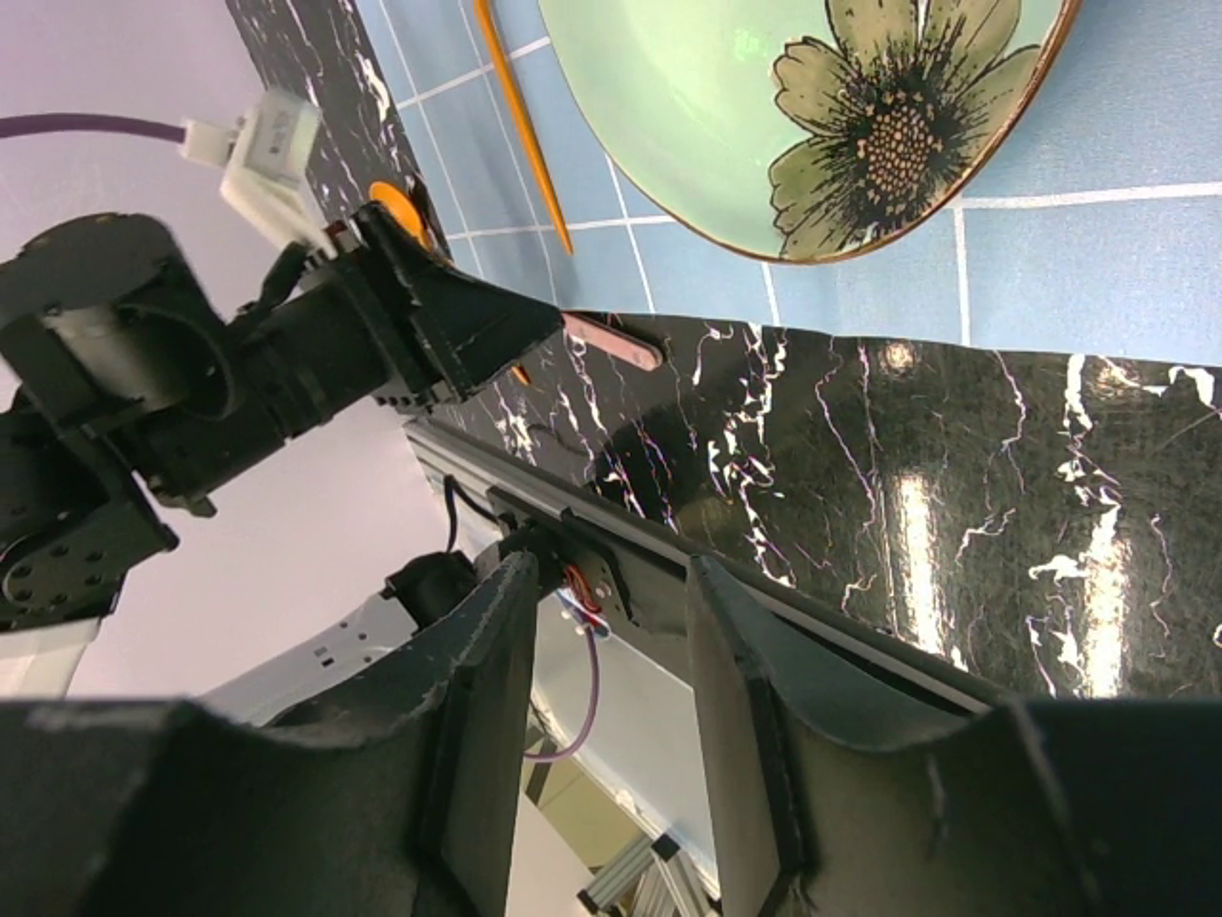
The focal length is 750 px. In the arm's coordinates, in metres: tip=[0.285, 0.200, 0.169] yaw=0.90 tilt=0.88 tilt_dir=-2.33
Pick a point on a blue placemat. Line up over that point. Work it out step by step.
Blue placemat: pixel (1079, 247)
Where the gripper would land: (1023, 284)
Offset right in the image ≈ 0.010 m
Offset up in the image ≈ 0.017 m
Image right, in the arm's axes = (cos(yaw), sin(yaw)) = (cos(0.90), sin(0.90)) = (0.622, 0.783)
Image up, in the arm's axes = (-sin(yaw), cos(yaw)) = (-0.783, 0.622)
Move = offset right × image right + offset up × image up = 0.010 × (0.622, 0.783) + 0.017 × (-0.783, 0.622) = (-0.007, 0.018) m
New position = tip + move = (0.285, 0.200) + (-0.007, 0.018) = (0.278, 0.218) m
Length of the move = √((-0.007)² + 0.018²) = 0.019 m
Lined up before the move (within 0.02 m)? 0.019 < 0.02, so yes
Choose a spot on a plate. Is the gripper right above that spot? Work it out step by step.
Plate: pixel (795, 128)
Where the gripper would land: (1023, 284)
Offset right in the image ≈ -0.083 m
Offset up in the image ≈ 0.023 m
Image right, in the arm's axes = (cos(yaw), sin(yaw)) = (cos(0.90), sin(0.90)) = (0.622, 0.783)
Image up, in the arm's axes = (-sin(yaw), cos(yaw)) = (-0.783, 0.622)
Move = offset right × image right + offset up × image up = -0.083 × (0.622, 0.783) + 0.023 × (-0.783, 0.622) = (-0.070, -0.051) m
New position = tip + move = (0.285, 0.200) + (-0.070, -0.051) = (0.215, 0.149) m
Length of the move = √((-0.070)² + (-0.051)²) = 0.087 m
Lined up (within 0.02 m)? 0.087 ≥ 0.02, so no
